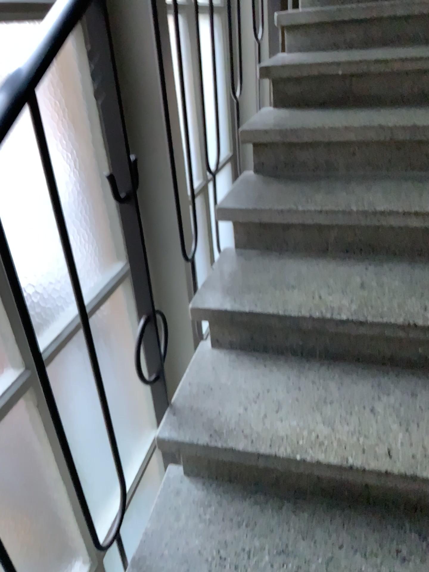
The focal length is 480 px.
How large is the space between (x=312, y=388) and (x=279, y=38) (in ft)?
5.19

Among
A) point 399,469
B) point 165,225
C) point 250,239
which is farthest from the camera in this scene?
point 165,225

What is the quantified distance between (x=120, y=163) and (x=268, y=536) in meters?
0.84

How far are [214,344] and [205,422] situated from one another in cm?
29

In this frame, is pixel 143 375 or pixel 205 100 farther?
pixel 205 100

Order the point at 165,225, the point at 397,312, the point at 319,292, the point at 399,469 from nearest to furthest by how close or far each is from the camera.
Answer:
the point at 399,469, the point at 397,312, the point at 319,292, the point at 165,225

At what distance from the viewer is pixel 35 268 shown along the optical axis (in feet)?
4.35

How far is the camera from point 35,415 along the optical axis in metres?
1.31

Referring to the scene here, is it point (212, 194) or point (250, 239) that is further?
point (212, 194)

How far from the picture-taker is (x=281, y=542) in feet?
3.38

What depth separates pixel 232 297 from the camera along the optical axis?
1.30 meters

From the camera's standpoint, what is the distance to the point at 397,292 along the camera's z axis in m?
1.24

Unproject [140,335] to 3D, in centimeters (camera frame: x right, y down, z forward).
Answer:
(-17, 13, 111)

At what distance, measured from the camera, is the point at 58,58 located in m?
1.53

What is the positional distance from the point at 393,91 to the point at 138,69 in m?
0.93

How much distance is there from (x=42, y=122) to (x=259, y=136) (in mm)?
709

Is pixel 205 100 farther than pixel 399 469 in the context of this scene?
Yes

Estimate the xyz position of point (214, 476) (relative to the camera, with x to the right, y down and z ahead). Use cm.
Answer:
(0, 48, 118)

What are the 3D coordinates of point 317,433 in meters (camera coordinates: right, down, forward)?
(0.23, 0.34, 1.07)

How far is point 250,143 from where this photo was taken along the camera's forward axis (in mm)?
1700

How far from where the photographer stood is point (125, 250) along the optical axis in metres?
1.12

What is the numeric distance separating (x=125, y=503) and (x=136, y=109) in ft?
4.76

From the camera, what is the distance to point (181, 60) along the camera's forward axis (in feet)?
7.05
